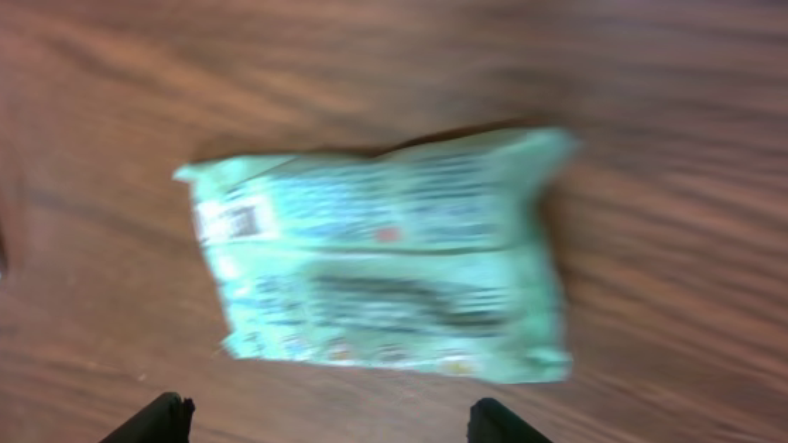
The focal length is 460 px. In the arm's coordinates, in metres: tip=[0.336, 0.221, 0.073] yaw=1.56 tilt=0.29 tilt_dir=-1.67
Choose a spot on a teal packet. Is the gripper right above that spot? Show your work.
Teal packet: at (379, 256)
Spot straight below the gripper: (399, 282)
Error right in the picture ≈ -0.008 m
Error up in the picture ≈ 0.008 m
Picture right, in the arm's axes = (cos(yaw), sin(yaw)) = (cos(1.56), sin(1.56)) = (0.011, 1.000)
Picture up, in the arm's axes = (-sin(yaw), cos(yaw)) = (-1.000, 0.011)
Move = error right × picture right + error up × picture up = -0.008 × (0.011, 1.000) + 0.008 × (-1.000, 0.011) = (-0.008, -0.008) m
New position = tip + move = (0.336, 0.221) + (-0.008, -0.008) = (0.328, 0.213) m
Distance to move = √((-0.008)² + (-0.008)²) = 0.011 m
Lined up (within 0.02 m)? 0.011 < 0.02, so yes
